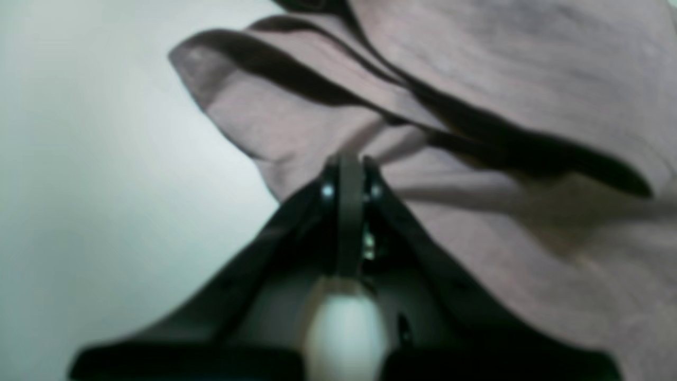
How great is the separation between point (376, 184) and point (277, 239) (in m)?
0.04

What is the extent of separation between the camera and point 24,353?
0.424ft

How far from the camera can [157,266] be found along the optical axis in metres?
0.14

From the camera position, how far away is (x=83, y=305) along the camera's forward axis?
0.435 ft

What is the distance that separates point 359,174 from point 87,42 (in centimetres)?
16.3

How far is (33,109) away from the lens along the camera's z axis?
5.56 inches

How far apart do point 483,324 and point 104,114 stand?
18.3 cm

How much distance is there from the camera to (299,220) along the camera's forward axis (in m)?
0.08

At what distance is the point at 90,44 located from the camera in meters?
0.15

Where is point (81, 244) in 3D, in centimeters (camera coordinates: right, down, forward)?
(-12.5, 2.4, 13.5)

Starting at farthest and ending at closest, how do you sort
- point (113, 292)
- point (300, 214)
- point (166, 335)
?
point (113, 292)
point (300, 214)
point (166, 335)

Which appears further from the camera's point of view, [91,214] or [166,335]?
[91,214]

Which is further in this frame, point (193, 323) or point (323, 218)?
point (323, 218)

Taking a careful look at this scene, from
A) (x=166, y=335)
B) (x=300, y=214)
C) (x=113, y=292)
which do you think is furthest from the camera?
(x=113, y=292)

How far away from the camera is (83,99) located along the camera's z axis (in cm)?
14.3

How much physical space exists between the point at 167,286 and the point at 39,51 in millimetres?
139

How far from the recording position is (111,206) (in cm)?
13.8

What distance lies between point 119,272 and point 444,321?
149 millimetres

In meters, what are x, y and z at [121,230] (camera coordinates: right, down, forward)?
(-0.107, 0.018, 0.137)

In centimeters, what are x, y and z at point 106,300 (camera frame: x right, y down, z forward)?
(-11.2, 5.0, 13.3)

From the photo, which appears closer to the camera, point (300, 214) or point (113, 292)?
point (300, 214)

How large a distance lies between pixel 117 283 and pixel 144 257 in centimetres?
1.7

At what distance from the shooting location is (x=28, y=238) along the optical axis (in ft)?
0.44
